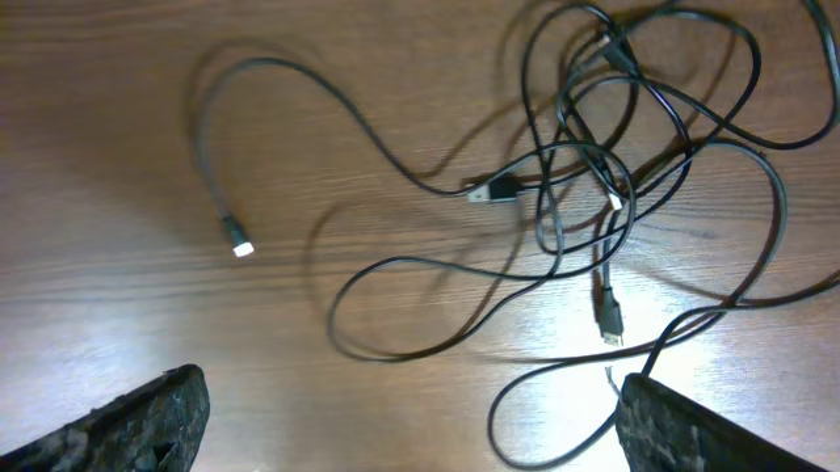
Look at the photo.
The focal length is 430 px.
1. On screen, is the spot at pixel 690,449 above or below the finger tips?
below
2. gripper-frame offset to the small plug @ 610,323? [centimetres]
right: 13.1cm; down: 10.3cm; forward: 16.7cm
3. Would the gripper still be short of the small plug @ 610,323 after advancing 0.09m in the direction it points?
yes
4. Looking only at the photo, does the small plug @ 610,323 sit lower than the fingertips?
no
